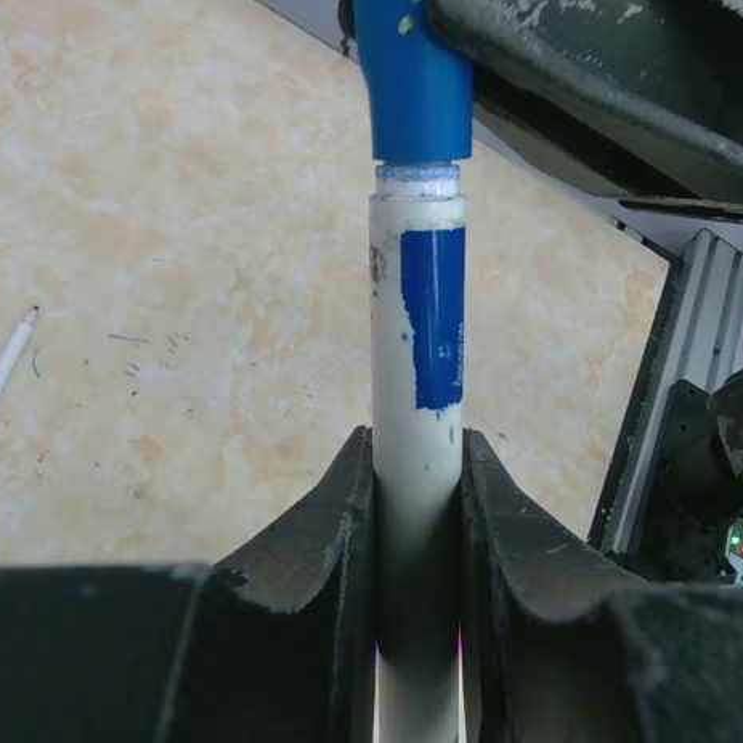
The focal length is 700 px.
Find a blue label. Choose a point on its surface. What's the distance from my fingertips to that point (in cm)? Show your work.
Where the fingertips would meet: at (420, 448), depth ≈ 14.9 cm
Blue label: at (430, 246), depth ≈ 9.9 cm
Forward = object depth - fingertip depth = 9.9 - 14.9 = -5.0 cm
Right of the fingertips ≈ 0.1 cm
Down from the fingertips ≈ -3.5 cm
Distance = √(forward² + right² + down²) = √((-5.0)² + 0.1² + (-3.5)²) = 6.1 cm
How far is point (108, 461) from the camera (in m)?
0.397
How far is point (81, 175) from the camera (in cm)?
49.0
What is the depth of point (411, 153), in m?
0.097
